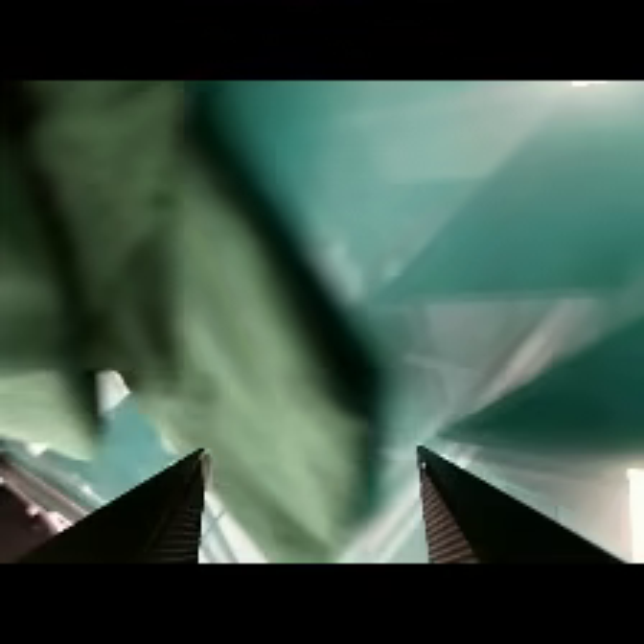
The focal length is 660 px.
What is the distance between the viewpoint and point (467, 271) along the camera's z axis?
14.5 centimetres

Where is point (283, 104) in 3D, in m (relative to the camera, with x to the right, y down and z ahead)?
(0.001, -0.057, 0.148)

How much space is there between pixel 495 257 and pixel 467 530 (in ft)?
0.204

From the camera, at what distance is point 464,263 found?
14.4 centimetres

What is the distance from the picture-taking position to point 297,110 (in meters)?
0.146

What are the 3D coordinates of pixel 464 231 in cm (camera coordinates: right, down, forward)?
(3.9, -2.7, 13.9)

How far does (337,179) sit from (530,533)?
8.7 cm

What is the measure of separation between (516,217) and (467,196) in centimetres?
1.1

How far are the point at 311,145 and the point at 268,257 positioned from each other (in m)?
0.036

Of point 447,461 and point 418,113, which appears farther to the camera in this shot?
point 447,461

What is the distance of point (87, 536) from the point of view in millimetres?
138

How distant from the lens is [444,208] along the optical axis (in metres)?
0.138

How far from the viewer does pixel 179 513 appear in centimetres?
16.5

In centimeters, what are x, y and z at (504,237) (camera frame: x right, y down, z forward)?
(4.6, -2.5, 13.4)

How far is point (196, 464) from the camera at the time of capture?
184 mm

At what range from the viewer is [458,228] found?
13.9 centimetres

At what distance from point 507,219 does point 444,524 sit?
0.262 feet

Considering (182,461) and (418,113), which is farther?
(182,461)

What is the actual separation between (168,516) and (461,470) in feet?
0.249

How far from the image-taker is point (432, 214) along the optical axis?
141 mm
